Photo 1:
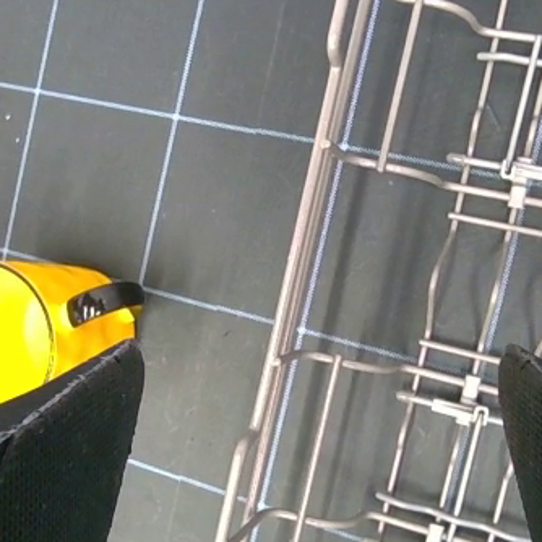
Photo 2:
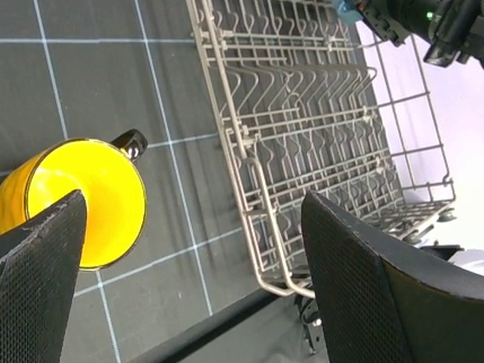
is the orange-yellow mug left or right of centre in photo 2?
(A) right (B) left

B

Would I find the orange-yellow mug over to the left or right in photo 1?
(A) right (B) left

B

